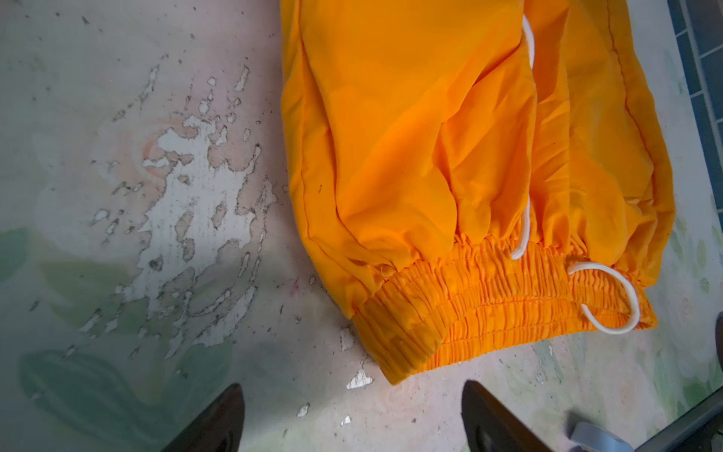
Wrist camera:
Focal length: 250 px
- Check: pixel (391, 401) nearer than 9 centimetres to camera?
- no
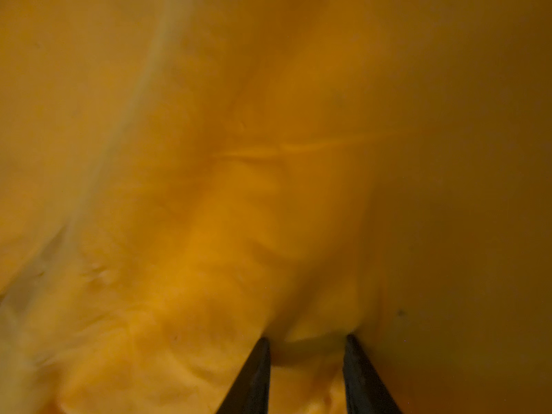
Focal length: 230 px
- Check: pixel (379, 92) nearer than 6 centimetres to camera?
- no
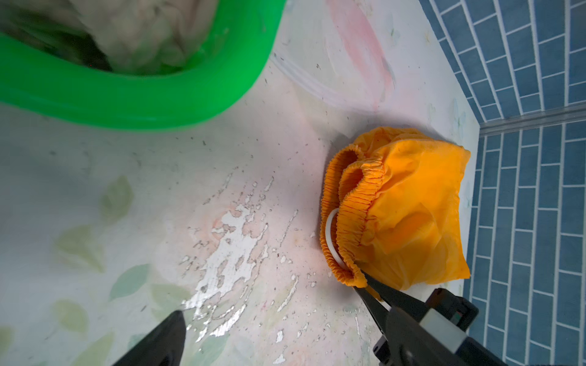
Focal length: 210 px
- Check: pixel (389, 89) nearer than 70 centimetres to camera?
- yes
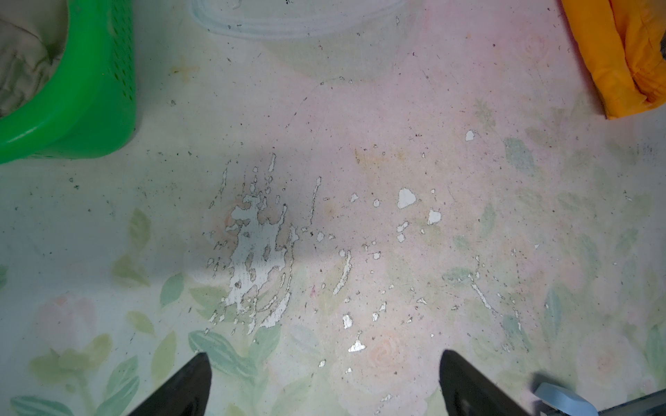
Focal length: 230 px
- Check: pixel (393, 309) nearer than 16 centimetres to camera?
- no
